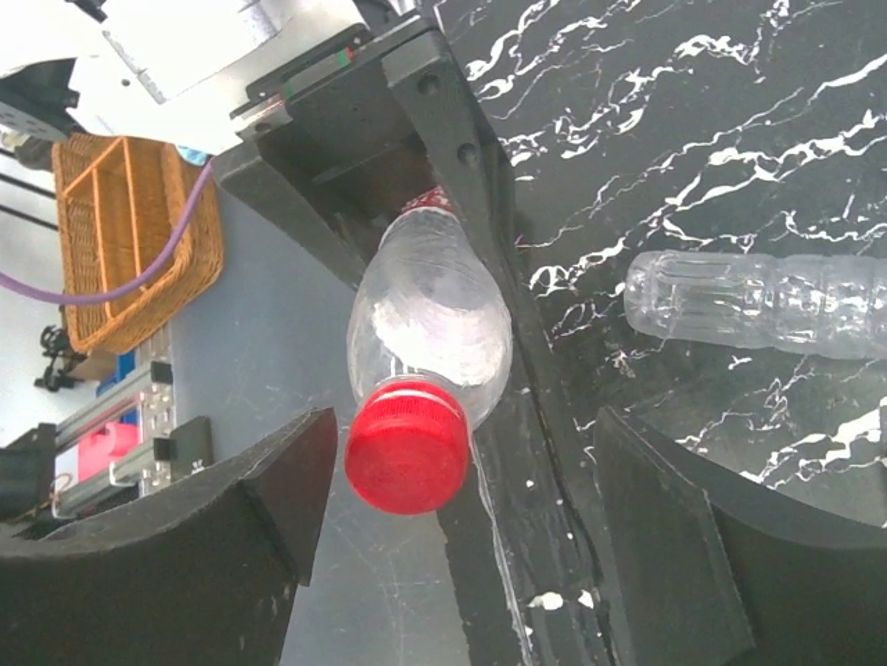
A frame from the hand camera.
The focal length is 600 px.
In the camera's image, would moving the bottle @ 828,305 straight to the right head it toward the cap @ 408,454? no
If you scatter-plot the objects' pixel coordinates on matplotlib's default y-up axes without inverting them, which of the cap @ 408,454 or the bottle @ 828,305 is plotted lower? the bottle
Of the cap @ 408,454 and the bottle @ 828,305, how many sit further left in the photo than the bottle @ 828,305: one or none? one
